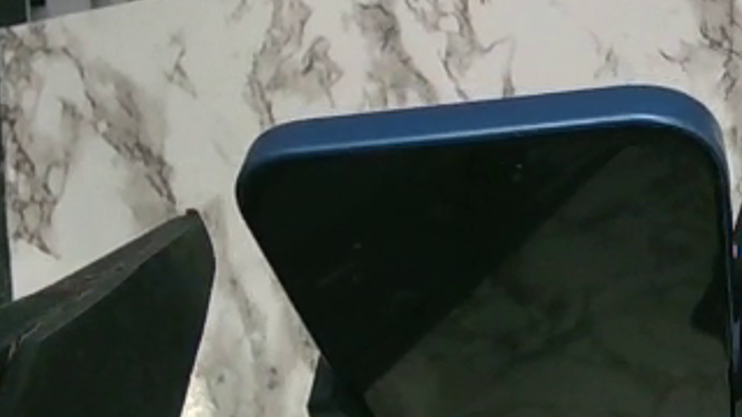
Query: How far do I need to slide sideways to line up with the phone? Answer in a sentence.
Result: The sideways correction needed to align the end effector with the phone is 6 mm to the right.
